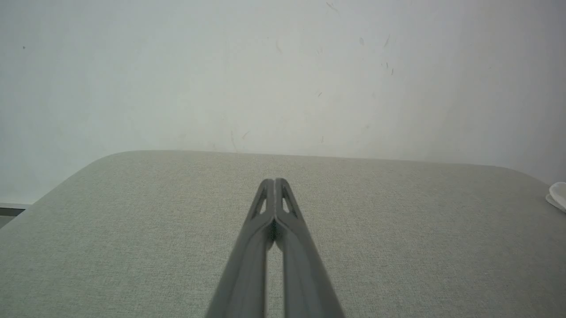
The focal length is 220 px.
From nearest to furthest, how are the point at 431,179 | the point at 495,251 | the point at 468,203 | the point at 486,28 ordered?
the point at 495,251 → the point at 468,203 → the point at 431,179 → the point at 486,28

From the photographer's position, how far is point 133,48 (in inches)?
20.18

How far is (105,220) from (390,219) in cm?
38.6

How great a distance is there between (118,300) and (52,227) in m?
0.168

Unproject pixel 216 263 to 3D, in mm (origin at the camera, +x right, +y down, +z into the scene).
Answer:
(-70, 119, 233)

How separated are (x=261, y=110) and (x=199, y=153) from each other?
20.7cm

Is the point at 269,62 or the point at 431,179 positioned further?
the point at 269,62

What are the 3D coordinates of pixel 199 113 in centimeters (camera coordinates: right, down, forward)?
(-22.5, -10.9, 59.6)

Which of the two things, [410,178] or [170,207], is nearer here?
[170,207]

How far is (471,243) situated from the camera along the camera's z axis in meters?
0.270

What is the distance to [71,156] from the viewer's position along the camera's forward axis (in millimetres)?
649

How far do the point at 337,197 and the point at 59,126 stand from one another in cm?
78.4

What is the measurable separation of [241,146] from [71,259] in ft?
1.491

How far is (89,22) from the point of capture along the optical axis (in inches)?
18.91

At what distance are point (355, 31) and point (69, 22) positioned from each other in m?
0.672

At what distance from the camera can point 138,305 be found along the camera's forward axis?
195 mm

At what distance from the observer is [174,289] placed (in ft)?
0.686

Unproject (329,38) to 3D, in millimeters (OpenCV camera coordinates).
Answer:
(115, -275, 517)

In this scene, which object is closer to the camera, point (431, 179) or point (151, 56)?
point (431, 179)

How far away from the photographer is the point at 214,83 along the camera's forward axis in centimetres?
56.0

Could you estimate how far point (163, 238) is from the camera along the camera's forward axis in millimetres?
259

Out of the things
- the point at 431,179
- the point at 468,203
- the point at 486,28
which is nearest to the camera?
the point at 468,203

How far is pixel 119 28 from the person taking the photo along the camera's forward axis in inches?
19.29
